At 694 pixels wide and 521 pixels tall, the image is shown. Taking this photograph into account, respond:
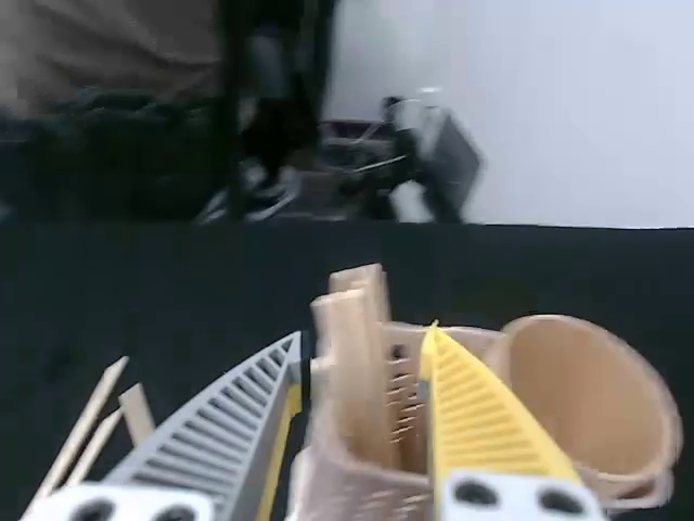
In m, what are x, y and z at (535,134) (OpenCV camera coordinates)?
(0.460, -0.277, 1.140)

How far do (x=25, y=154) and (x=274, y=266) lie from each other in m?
0.45

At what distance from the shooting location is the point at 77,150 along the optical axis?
0.69 metres

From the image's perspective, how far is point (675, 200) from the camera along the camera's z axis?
31.62 inches

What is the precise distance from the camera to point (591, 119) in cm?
96.5

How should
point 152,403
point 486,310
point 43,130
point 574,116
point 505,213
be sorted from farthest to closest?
1. point 505,213
2. point 574,116
3. point 43,130
4. point 486,310
5. point 152,403

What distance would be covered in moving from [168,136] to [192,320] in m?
0.42

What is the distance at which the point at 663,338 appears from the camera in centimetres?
48.7

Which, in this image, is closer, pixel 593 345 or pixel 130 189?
pixel 593 345

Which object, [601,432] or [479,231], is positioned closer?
[601,432]

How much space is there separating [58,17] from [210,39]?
17.9 cm

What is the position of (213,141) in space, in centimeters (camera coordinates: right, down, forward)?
(-19.3, -17.8, 78.0)

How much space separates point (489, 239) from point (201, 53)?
1.479 feet

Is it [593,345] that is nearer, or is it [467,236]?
[593,345]

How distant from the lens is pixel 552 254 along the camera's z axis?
54.5 cm

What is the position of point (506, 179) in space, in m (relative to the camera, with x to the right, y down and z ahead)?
(0.438, -0.190, 1.260)

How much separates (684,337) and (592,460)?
34.2 centimetres

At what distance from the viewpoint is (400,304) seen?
45.7 cm

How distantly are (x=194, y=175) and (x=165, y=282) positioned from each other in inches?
16.28

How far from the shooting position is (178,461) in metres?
0.08

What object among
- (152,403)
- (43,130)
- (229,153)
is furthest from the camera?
(229,153)

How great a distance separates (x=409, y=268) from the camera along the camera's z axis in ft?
1.61

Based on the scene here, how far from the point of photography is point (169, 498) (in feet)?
0.23
